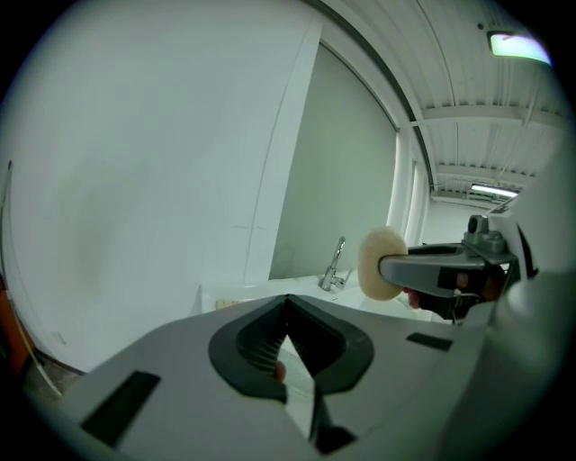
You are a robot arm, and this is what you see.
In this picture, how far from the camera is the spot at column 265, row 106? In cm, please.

approx. 36.3 centimeters

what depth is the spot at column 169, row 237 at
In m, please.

approx. 0.312 meters

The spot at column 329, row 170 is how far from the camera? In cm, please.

approx. 79.0 centimeters

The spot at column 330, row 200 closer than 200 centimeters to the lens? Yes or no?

yes

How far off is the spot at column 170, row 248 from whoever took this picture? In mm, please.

approx. 317 millimeters

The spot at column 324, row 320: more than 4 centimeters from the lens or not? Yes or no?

yes

